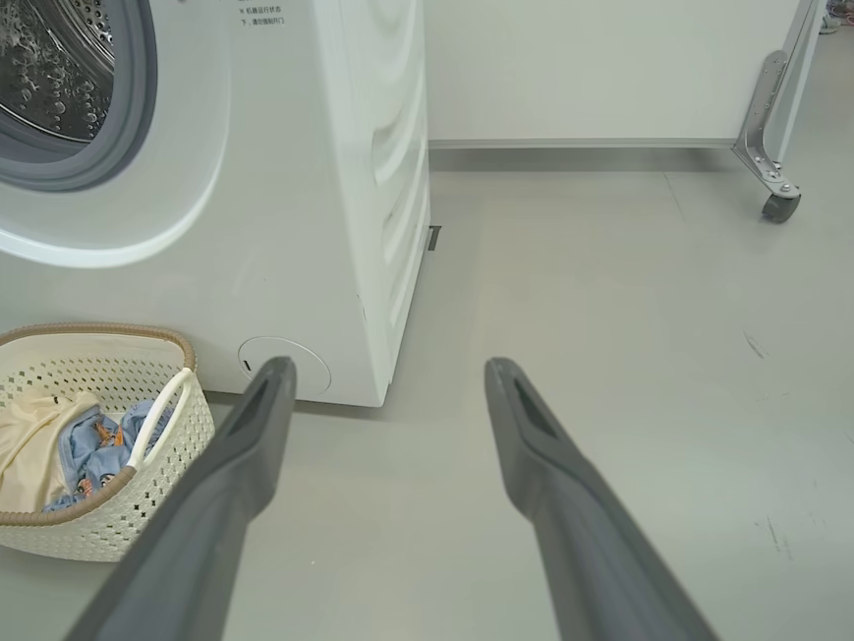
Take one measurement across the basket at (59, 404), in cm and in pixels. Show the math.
Physical span ≈ 24.2 cm
Edges: (5, 545), (91, 323)
Span in the image = √((91 - 5)² + (545 - 323)²) = 238 px
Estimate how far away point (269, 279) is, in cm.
44.9
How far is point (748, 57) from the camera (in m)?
0.757
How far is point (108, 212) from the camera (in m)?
0.456
